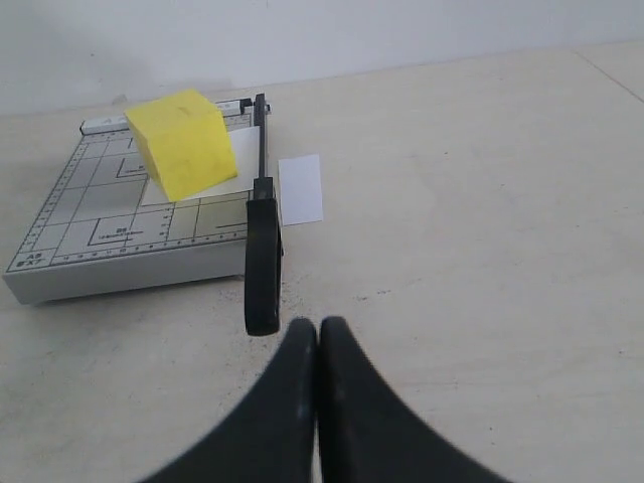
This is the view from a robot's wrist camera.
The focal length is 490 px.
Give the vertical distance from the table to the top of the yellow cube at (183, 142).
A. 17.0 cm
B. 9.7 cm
B. 9.7 cm
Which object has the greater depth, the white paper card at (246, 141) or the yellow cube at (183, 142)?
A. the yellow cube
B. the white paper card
B. the white paper card
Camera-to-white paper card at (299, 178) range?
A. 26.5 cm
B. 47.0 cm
B. 47.0 cm
